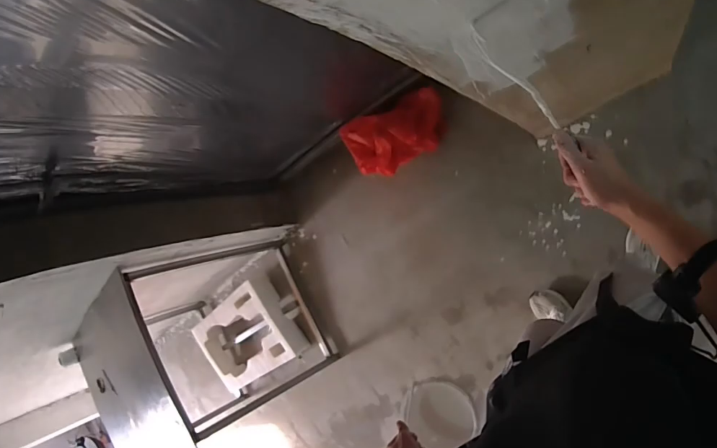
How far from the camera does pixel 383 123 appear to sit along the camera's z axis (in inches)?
59.74

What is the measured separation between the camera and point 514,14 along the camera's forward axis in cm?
52.1

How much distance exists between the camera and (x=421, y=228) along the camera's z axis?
1634 millimetres

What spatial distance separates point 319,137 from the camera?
166.9 centimetres

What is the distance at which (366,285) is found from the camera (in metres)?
1.784

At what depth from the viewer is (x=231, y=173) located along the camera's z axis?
1594mm

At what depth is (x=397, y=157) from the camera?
1553 mm

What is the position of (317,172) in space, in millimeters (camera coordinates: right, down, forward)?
(-173, -215, 1849)

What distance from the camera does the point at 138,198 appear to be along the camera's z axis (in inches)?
50.85

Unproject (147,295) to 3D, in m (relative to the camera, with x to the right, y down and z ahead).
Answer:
(-0.932, 0.278, 1.762)

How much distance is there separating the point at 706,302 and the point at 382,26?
18.03 inches

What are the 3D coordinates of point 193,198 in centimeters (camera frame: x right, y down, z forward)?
(-57.7, -10.1, 147.3)

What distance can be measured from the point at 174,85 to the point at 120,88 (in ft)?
0.505

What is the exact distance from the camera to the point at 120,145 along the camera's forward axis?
1.093 metres

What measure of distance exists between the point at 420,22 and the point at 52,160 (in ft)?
3.343

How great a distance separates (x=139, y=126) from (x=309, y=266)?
105.2cm

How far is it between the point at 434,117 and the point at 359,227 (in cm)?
55.1
